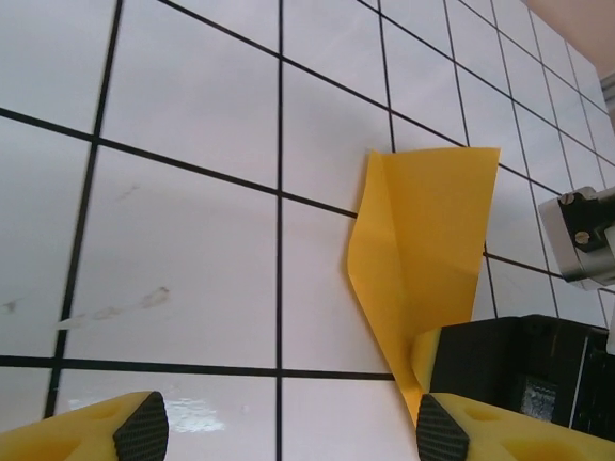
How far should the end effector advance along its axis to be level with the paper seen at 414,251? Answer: 7.1 in
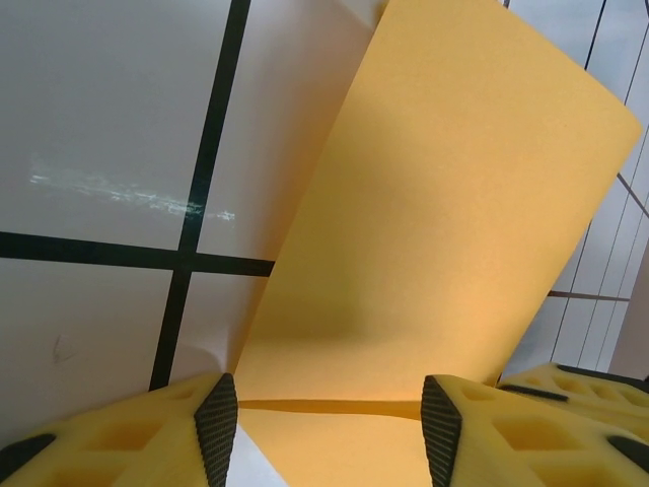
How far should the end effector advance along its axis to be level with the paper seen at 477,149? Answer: 1.4 in
